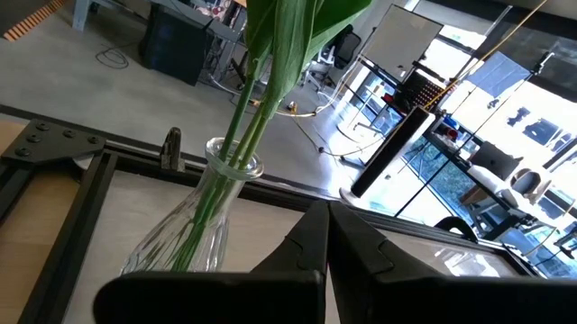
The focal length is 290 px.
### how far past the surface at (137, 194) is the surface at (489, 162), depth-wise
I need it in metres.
1.92

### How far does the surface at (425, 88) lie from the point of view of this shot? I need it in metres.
2.30

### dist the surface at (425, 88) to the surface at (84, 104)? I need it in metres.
2.36

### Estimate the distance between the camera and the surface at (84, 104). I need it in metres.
1.65

